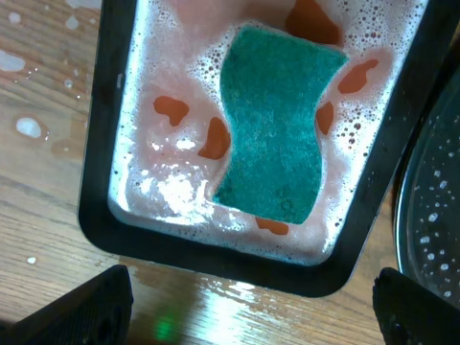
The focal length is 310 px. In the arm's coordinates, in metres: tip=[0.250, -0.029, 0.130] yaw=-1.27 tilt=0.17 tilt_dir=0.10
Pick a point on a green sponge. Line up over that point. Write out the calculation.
Green sponge: at (280, 70)
Going straight down, the gripper lands at: (246, 179)
Error right in the image ≈ 0.019 m
Error up in the image ≈ 0.066 m
Image right, in the arm's axes = (cos(yaw), sin(yaw)) = (cos(-1.27), sin(-1.27)) = (0.296, -0.955)
Image up, in the arm's axes = (-sin(yaw), cos(yaw)) = (0.955, 0.296)
Move = error right × image right + error up × image up = 0.019 × (0.296, -0.955) + 0.066 × (0.955, 0.296) = (0.069, 0.001) m
Target = tip + move = (0.250, -0.029) + (0.069, 0.001) = (0.319, -0.028) m
Distance to move = √(0.069² + 0.001²) = 0.069 m
Lined up before the move (within 0.02 m)? 0.069 ≥ 0.02, so no
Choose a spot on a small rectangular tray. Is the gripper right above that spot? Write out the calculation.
Small rectangular tray: at (305, 281)
Going straight down, the gripper lands at: (246, 179)
Error right in the image ≈ 0.045 m
Error up in the image ≈ -0.085 m
Image right, in the arm's axes = (cos(yaw), sin(yaw)) = (cos(-1.27), sin(-1.27)) = (0.296, -0.955)
Image up, in the arm's axes = (-sin(yaw), cos(yaw)) = (0.955, 0.296)
Move = error right × image right + error up × image up = 0.045 × (0.296, -0.955) + (-0.085) × (0.955, 0.296) = (-0.068, -0.068) m
Target = tip + move = (0.250, -0.029) + (-0.068, -0.068) = (0.182, -0.097) m
Distance to move = √((-0.068)² + (-0.068)²) = 0.096 m
Lined up (within 0.02 m)? 0.096 ≥ 0.02, so no
